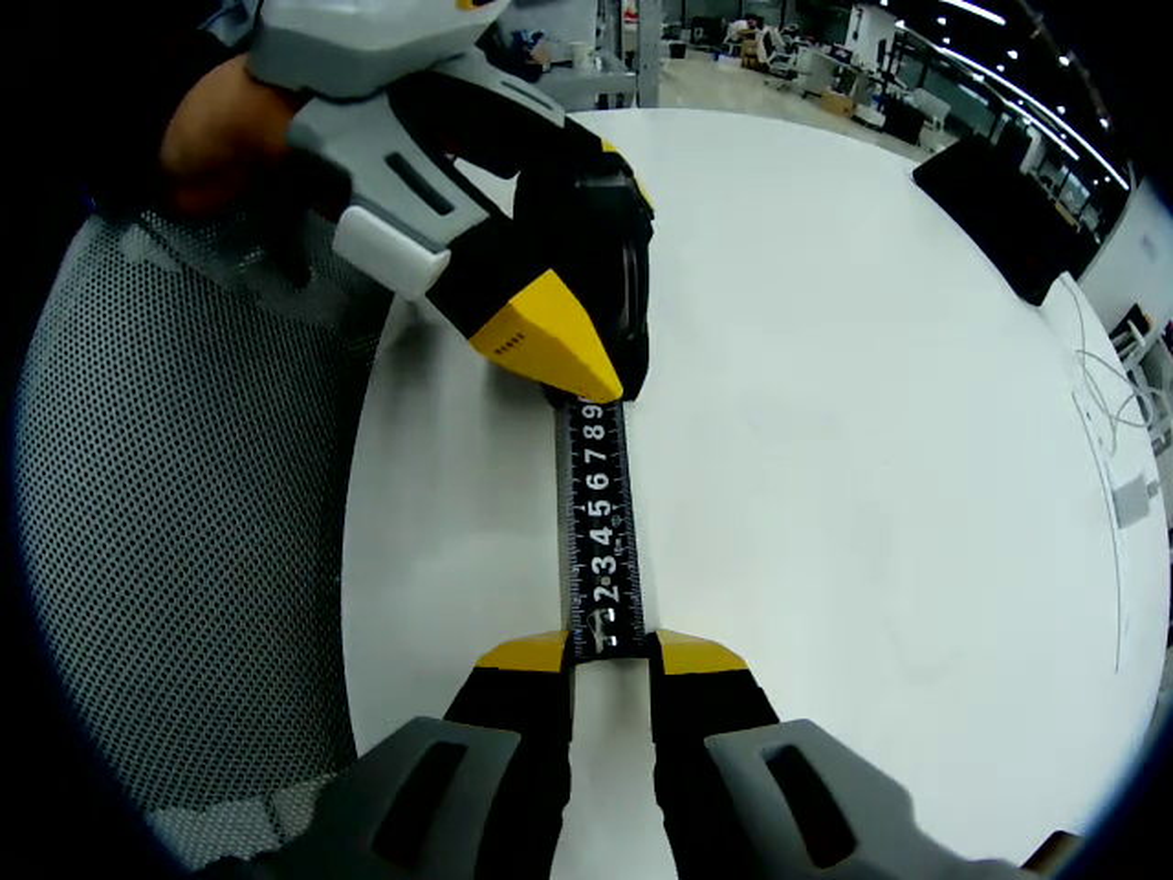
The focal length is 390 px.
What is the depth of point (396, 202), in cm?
7.1
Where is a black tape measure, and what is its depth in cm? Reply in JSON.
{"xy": [600, 560], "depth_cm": 12.3}
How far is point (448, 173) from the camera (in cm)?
8.1
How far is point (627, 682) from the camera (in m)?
0.118
